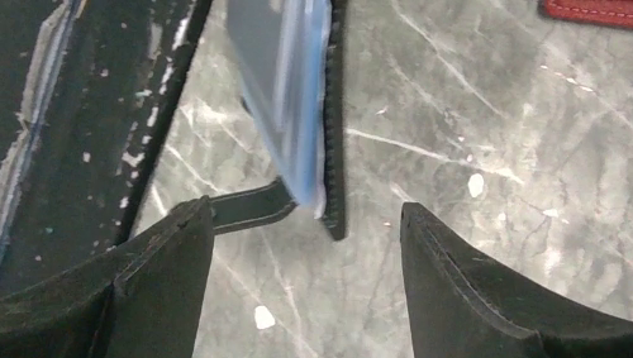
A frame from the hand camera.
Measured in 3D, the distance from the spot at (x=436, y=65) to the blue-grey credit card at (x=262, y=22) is 90 mm.
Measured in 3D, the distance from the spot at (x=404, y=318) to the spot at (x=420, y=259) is 117 mm.
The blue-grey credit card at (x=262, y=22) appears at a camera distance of 147 mm.
